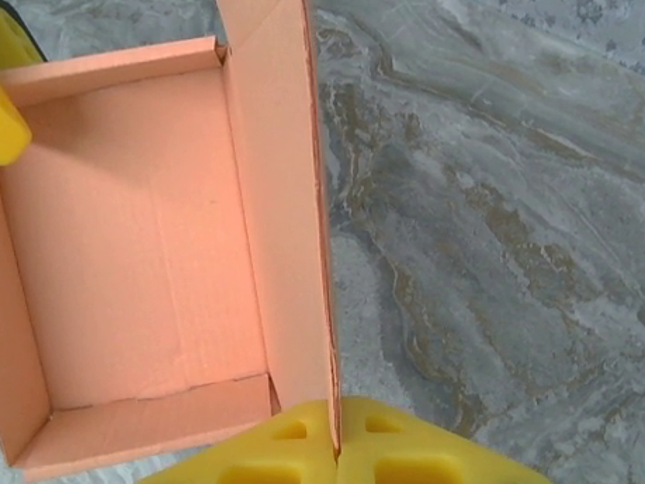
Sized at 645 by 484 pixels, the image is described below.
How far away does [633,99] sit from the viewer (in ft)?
1.531

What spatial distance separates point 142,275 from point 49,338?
0.047m

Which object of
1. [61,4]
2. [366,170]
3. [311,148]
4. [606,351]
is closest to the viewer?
[311,148]

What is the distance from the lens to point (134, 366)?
23.0 cm

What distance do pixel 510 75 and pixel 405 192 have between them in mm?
164

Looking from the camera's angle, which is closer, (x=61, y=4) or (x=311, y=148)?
(x=311, y=148)

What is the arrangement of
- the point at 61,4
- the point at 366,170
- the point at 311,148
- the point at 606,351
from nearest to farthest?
the point at 311,148
the point at 606,351
the point at 366,170
the point at 61,4

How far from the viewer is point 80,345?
0.228 metres

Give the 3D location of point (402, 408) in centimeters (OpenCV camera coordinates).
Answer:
(5.1, 10.6, 35.2)

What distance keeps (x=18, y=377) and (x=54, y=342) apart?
1.8 centimetres

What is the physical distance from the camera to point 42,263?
0.723 feet

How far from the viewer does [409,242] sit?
16.17 inches

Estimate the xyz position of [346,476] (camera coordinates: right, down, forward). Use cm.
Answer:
(0.3, 2.9, 6.8)

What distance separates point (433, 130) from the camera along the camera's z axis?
46.3 cm

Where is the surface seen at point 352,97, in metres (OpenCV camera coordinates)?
(0.026, -0.129, 0.486)

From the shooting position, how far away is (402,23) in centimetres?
53.2

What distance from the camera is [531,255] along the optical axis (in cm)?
39.9

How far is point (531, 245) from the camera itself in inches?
15.88

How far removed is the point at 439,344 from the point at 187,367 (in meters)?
0.195

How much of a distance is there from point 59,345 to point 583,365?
31.0 cm

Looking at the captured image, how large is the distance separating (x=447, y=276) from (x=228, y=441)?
0.333 metres

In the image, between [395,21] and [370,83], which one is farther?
[395,21]

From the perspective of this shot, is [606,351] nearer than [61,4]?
Yes
